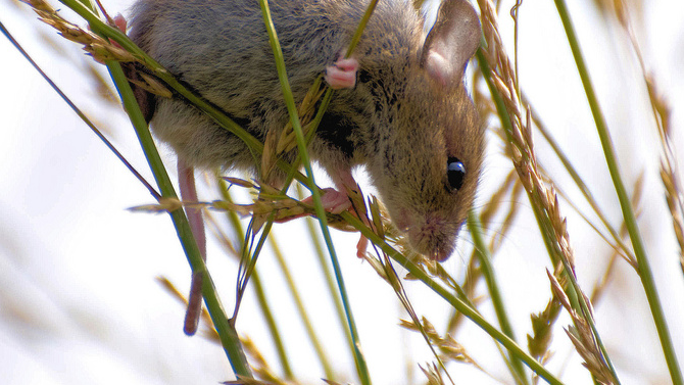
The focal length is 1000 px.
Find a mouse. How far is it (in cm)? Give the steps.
Position in the image: (314, 37)
Edge pixels: (118, 15), (483, 156)
Apparent span = √((483 − 118)² + (156 − 15)²) = 391 px
Real span ≈ 6.3 cm
Distance = focal length × real span ÷ apparent span = 1000 × 6.3 ÷ 391 = 16.1 cm
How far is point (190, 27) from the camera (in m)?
0.158
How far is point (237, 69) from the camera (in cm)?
15.5
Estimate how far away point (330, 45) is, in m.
0.156
